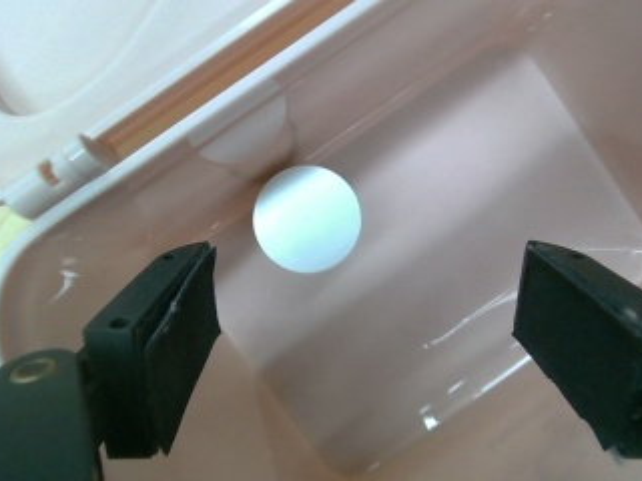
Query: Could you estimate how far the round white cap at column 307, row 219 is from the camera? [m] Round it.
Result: 0.16m
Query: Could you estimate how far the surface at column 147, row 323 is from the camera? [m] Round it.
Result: 0.07m
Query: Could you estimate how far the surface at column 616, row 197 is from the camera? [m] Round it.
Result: 0.22m
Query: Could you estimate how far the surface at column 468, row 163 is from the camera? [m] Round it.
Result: 0.22m
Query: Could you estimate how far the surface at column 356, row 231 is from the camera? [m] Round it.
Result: 0.16m
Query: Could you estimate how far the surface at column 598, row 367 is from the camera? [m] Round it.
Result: 0.07m
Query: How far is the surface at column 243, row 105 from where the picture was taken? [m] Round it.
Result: 0.09m
